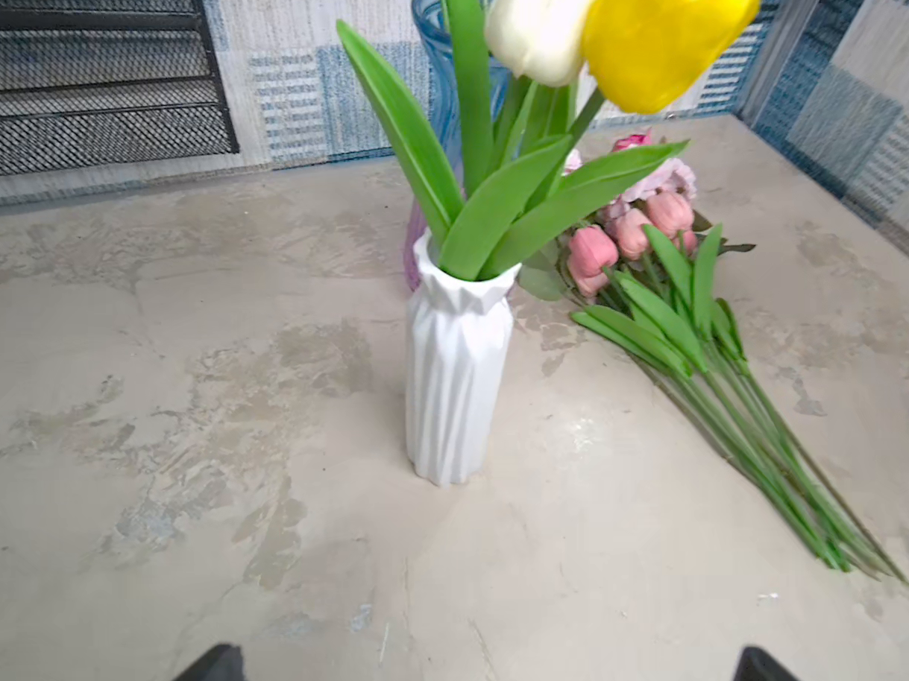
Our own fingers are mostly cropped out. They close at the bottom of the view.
What left-right and up-down translation of the end effector aligns it with the white ribbed vase near (460, 317), leaving depth alone?
Answer:
Left: 0.7 inches, up: 0.2 inches.
How big is the sideways gap from the hand to the pink tulip near (594, 251), and which way?
Answer:
Right: 3.7 inches.
What is the forward (approach-axis) distance from the jaw tips to the pink tulip near (594, 251)?
Answer:
16.4 inches.
camera to the white ribbed vase near (460, 317) distance pls
Answer:
9.7 inches.
